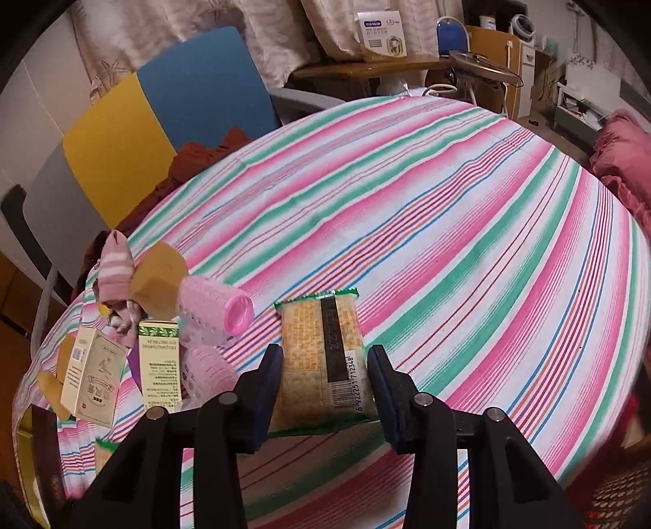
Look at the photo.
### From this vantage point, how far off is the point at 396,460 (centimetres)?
Close to 11.5 cm.

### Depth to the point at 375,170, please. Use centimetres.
The camera is 26.3 cm from the point at 375,170.

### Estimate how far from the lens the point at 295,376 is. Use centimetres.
The depth is 11.4 cm.

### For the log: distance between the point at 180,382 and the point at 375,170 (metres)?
Roughly 0.283 m.

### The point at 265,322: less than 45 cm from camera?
yes

